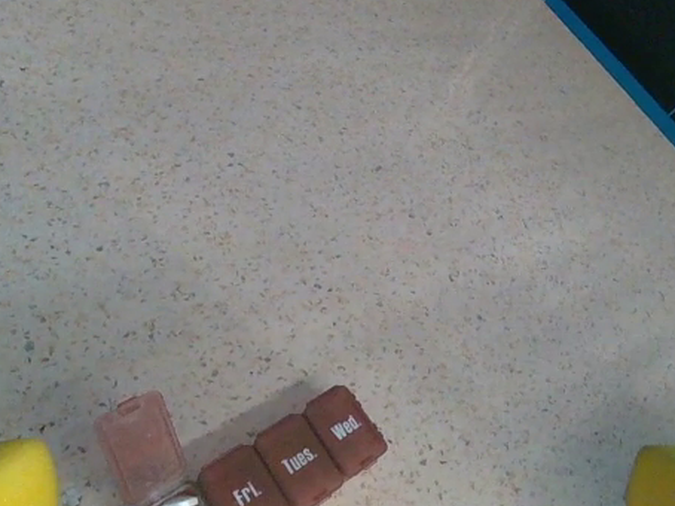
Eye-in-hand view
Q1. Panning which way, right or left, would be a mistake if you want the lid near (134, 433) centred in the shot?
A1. Right.

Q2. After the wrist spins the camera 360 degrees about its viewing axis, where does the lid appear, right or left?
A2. Left.

